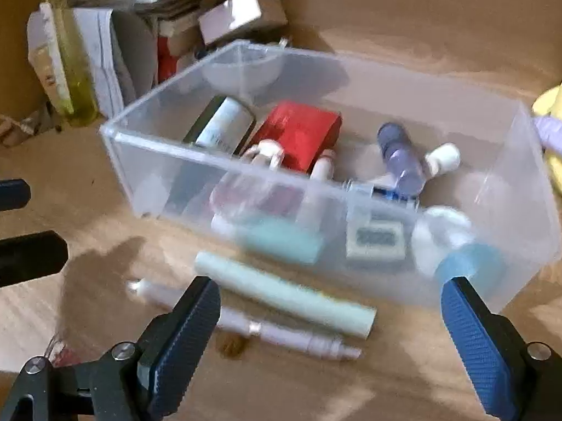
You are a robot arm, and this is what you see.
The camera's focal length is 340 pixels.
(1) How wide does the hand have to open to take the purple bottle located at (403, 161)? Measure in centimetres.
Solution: 2.6 centimetres
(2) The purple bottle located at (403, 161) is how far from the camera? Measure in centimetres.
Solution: 22.2 centimetres
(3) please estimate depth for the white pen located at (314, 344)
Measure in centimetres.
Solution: 15.6 centimetres
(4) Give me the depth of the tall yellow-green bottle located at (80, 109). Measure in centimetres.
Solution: 31.2 centimetres
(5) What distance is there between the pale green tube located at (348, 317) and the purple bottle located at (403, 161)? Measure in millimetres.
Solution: 110 millimetres
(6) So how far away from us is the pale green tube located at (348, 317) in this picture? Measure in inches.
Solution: 6.5 inches
